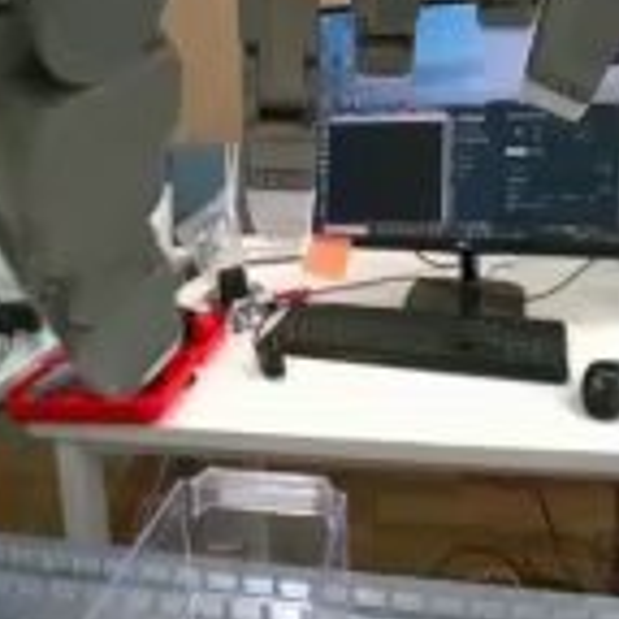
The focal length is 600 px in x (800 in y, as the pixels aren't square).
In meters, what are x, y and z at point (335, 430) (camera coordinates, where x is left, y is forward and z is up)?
(-0.031, 0.699, -0.105)

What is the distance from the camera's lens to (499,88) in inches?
36.82

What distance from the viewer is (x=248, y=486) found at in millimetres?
370

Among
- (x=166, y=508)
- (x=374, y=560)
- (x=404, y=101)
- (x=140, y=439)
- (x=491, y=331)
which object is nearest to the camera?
(x=166, y=508)

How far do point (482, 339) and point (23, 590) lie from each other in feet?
2.07

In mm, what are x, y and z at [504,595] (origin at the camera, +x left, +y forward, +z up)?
(-122, 373, -134)

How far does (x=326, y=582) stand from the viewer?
0.993ft

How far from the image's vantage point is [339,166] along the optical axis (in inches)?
41.19

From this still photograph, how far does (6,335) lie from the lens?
3.193ft

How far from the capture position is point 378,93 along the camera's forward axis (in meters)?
1.01

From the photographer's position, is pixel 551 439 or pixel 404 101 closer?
pixel 551 439

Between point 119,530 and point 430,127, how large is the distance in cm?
145.0

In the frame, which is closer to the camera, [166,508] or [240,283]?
[166,508]

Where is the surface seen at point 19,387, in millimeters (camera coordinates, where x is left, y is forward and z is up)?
(366, 785, -73)

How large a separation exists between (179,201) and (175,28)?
0.65 m

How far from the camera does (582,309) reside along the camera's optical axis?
983 millimetres

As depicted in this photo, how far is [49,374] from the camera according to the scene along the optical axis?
2.725 feet

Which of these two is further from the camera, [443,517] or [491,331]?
[443,517]

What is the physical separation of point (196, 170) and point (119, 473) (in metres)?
1.07

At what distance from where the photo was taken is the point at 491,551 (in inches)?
69.33

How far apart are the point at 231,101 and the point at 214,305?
185.4 centimetres

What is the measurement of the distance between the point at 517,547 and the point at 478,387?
1166 mm

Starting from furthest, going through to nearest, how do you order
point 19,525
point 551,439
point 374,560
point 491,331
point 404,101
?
point 19,525 → point 374,560 → point 404,101 → point 491,331 → point 551,439
